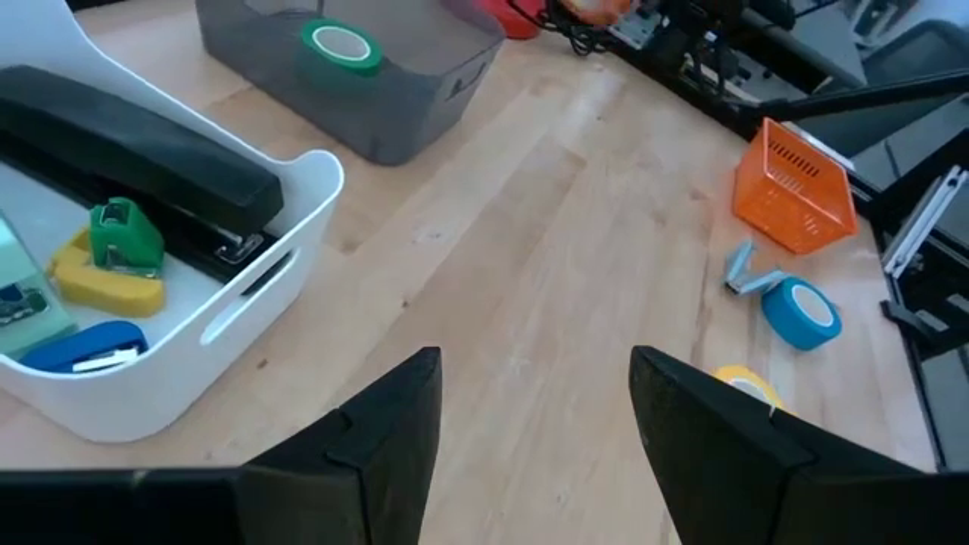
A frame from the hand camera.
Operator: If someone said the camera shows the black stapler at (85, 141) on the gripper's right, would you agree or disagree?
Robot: disagree
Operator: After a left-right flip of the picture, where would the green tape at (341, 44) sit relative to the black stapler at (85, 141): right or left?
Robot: left
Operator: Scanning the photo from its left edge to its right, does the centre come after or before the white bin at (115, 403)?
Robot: after
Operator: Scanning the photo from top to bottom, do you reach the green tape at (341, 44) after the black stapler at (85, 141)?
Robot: no
